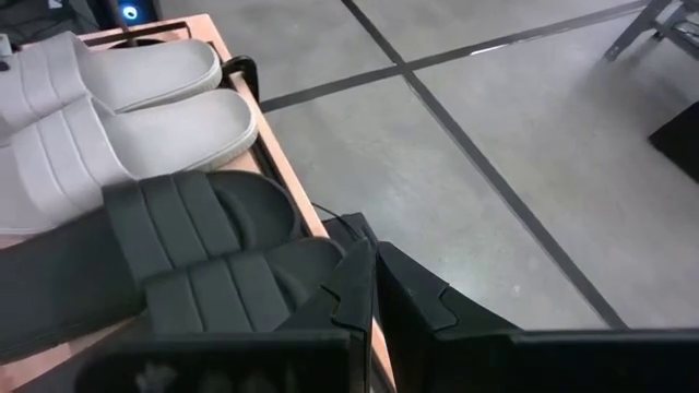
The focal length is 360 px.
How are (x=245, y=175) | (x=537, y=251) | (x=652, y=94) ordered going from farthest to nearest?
1. (x=652, y=94)
2. (x=537, y=251)
3. (x=245, y=175)

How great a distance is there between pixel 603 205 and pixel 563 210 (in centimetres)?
23.7

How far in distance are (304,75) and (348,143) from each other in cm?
48.6

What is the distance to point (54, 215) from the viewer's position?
0.283 meters

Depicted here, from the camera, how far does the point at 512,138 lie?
6.078 ft

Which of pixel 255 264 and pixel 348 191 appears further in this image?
pixel 348 191

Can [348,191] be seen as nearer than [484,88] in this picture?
Yes

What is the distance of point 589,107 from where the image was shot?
2.074 metres

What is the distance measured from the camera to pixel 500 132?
6.114 feet

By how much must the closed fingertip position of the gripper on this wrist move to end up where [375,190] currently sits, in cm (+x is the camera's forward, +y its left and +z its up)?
(145.4, -10.9, 3.8)

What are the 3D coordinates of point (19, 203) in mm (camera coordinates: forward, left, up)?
(291, 271, -7)

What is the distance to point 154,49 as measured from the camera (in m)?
0.392

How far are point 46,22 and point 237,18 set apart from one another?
900mm

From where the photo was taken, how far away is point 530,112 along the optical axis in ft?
6.468

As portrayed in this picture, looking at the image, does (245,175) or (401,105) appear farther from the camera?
(401,105)

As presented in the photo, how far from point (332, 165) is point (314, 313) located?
1544 millimetres

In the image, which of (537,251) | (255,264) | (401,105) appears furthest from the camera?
(401,105)

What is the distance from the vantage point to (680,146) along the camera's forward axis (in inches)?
74.00

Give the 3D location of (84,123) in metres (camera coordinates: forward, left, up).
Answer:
(0.292, 0.218, 0.059)

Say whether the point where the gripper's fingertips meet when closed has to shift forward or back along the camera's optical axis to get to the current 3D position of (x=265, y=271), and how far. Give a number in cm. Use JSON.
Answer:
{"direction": "forward", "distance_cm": 13.2}

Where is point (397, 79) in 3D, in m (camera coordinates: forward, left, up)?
(1.953, -0.270, 0.635)

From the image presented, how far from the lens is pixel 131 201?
0.270m

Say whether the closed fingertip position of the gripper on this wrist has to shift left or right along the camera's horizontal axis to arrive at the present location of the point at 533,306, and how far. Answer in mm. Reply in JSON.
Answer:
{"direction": "right", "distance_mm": 723}

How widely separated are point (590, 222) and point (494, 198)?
0.475 m

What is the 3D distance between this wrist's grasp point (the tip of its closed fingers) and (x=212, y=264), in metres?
0.165

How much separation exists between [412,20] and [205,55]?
7.070ft

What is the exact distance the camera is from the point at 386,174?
1.618 meters
